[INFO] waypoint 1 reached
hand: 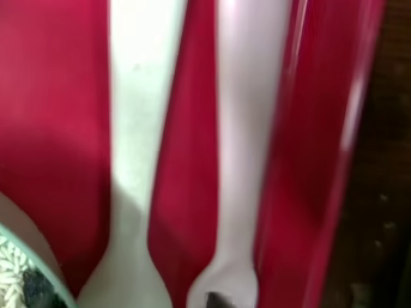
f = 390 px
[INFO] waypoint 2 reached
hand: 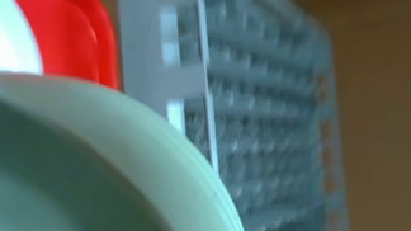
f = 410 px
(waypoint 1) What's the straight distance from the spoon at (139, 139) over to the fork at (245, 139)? 0.032 meters
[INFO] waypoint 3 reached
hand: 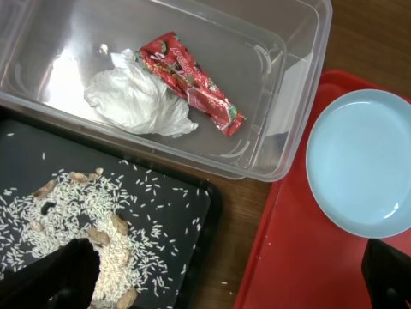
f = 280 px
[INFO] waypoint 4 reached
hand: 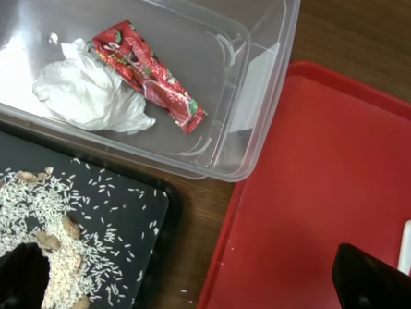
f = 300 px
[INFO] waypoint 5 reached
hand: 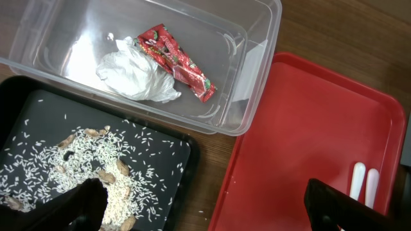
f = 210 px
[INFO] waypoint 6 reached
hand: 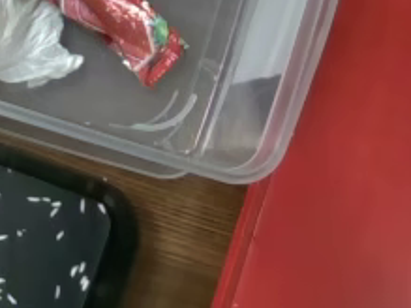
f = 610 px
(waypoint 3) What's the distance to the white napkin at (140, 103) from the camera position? 0.286 meters
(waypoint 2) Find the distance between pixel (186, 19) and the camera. 0.423 meters
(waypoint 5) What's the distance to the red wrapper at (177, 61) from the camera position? 0.317 meters
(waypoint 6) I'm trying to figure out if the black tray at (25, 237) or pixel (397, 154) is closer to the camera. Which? The black tray at (25, 237)
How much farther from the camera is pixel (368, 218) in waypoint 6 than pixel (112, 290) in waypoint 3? 0.053 meters
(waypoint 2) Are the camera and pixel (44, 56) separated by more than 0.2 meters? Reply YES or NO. YES
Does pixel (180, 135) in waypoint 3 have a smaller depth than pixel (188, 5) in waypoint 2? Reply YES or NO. YES
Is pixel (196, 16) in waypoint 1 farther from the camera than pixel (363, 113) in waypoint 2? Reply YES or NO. NO
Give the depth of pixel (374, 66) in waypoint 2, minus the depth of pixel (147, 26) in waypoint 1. 0.721 meters
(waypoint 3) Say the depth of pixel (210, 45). 0.341 meters
